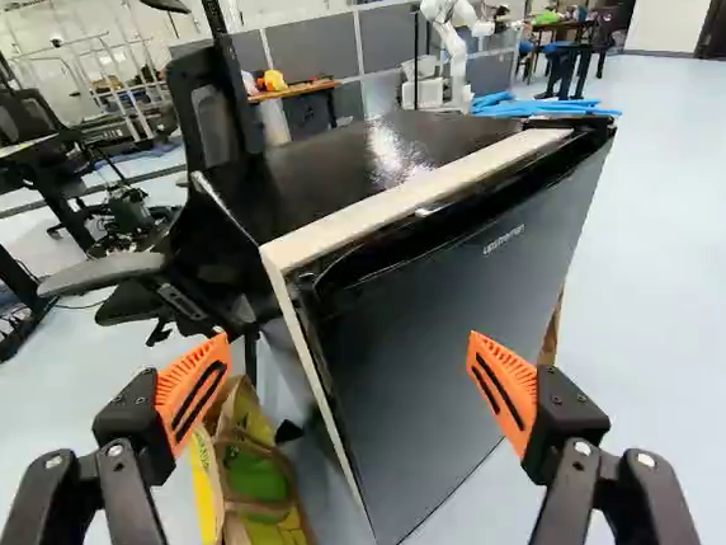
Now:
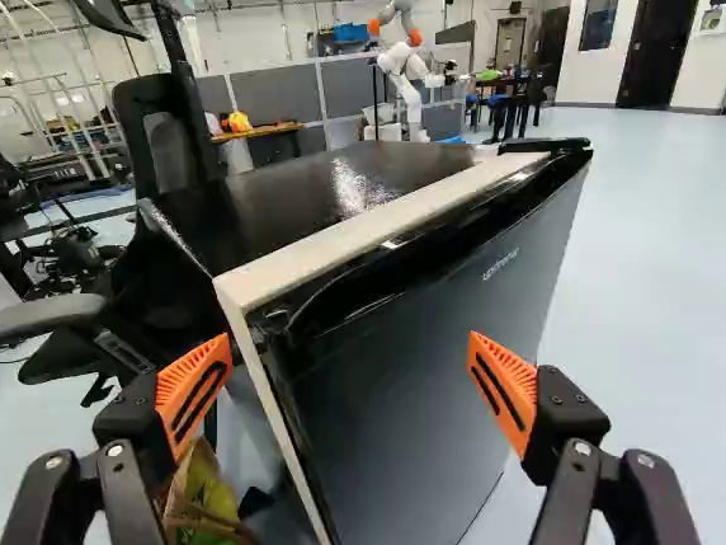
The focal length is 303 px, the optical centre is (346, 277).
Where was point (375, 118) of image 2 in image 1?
[414, 73]
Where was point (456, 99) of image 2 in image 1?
[507, 48]
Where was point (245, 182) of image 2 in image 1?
[283, 157]
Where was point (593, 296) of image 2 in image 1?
[633, 271]
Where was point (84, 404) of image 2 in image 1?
[148, 344]
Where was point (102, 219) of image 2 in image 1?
[149, 179]
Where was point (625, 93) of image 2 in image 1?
[706, 41]
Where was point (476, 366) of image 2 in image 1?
on the gripper
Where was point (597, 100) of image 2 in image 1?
[672, 49]
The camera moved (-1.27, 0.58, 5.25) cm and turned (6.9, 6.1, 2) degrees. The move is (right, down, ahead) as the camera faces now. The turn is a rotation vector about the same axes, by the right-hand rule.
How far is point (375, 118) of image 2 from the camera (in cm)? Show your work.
Same point in image 1: (414, 73)
Lens distortion: small
Corrected for the turn = (414, 73) rotated by (-6.9, -6.1, -2) degrees = (371, 124)
Shift in y = 124 - 118 = 6 px, too small to triangulate
Estimated depth ≈ 247.5 cm
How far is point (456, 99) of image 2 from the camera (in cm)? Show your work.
Same point in image 1: (507, 48)
Lens distortion: small
Corrected for the turn = (507, 48) rotated by (-6.9, -6.1, -2) degrees = (451, 105)
Shift in y = 105 - 99 = 6 px, too small to triangulate
Estimated depth ≈ 336.6 cm
